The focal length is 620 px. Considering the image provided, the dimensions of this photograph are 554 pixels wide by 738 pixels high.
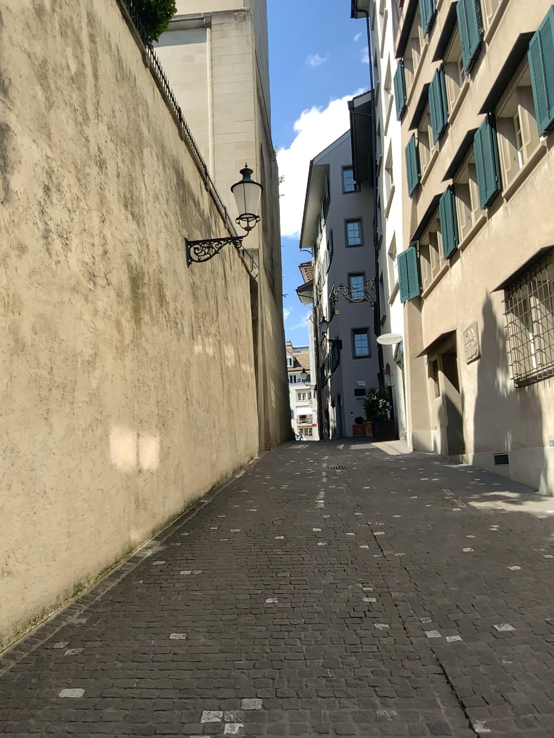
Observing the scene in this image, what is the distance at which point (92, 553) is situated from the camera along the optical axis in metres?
4.81

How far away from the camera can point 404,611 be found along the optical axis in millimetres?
4121

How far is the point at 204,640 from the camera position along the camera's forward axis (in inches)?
146

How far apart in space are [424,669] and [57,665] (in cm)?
198

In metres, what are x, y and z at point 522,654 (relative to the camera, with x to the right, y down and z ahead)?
(1.33, 1.57, 3.36)

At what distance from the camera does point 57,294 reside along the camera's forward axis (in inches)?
181

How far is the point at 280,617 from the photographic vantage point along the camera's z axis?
407 centimetres

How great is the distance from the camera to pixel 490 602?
13.7 feet

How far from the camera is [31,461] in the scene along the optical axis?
402 centimetres

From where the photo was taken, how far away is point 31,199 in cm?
428

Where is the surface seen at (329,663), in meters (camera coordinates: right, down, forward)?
(0.28, 1.63, 3.38)

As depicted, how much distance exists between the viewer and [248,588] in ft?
15.3

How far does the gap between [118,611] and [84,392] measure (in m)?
1.68

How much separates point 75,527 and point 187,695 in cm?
189

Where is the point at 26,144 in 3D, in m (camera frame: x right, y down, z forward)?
(-1.73, -1.53, 4.24)
